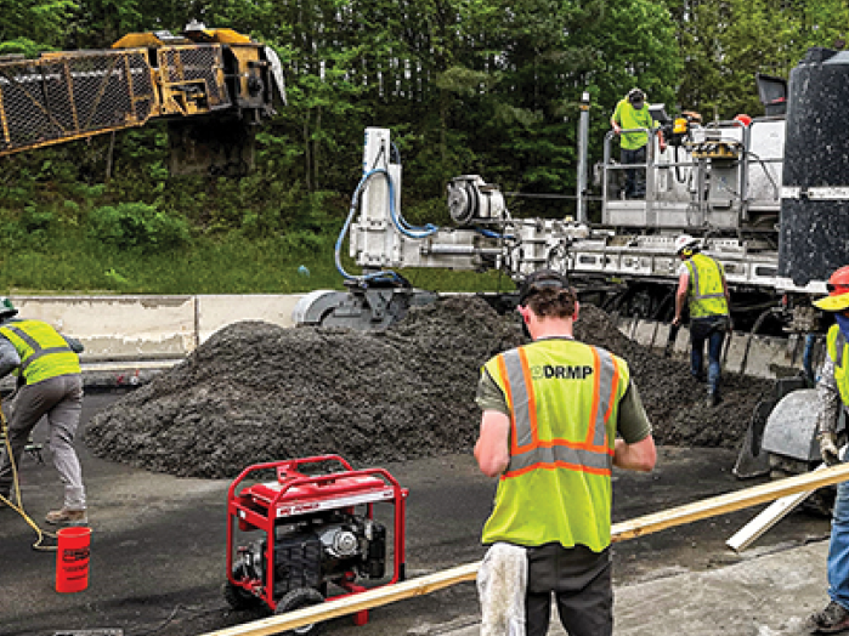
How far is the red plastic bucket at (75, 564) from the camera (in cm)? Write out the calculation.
Endpoints: (74, 526), (71, 593)
Physical span ≈ 38.4 cm
Span in the image = √((74 − 71)² + (593 − 526)²) = 67 px
Focal length ≈ 1110 px
Distance = focal length × physical span ÷ span in the image = 1110 × 38.4 ÷ 67 = 636.2 cm
